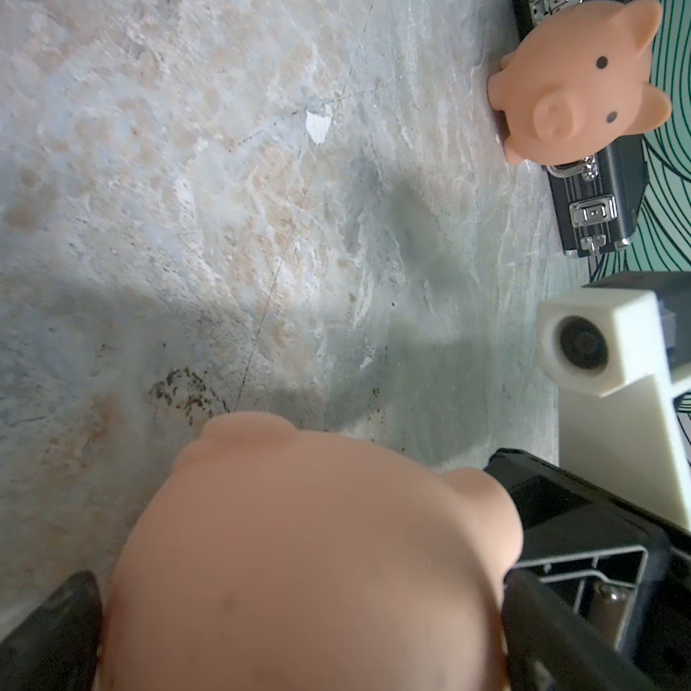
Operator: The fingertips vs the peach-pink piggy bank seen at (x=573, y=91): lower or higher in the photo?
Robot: lower
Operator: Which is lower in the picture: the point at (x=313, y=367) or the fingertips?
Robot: the fingertips
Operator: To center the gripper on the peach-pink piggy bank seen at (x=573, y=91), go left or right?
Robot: right
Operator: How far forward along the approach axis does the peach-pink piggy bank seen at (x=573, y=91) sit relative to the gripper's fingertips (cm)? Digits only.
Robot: 29.5
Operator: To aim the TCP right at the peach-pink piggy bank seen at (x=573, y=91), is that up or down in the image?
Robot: up
